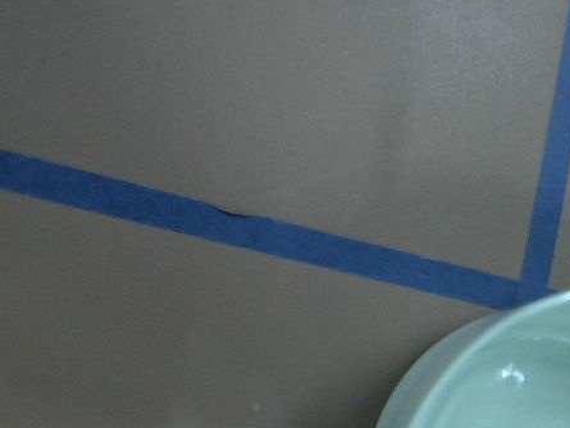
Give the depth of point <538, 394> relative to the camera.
18.1 cm
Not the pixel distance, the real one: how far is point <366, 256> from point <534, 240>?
5.6 cm
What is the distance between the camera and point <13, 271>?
16.7 cm
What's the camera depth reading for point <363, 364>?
17.6 cm
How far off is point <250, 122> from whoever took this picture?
17.3 cm
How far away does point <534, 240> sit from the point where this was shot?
18.5 cm
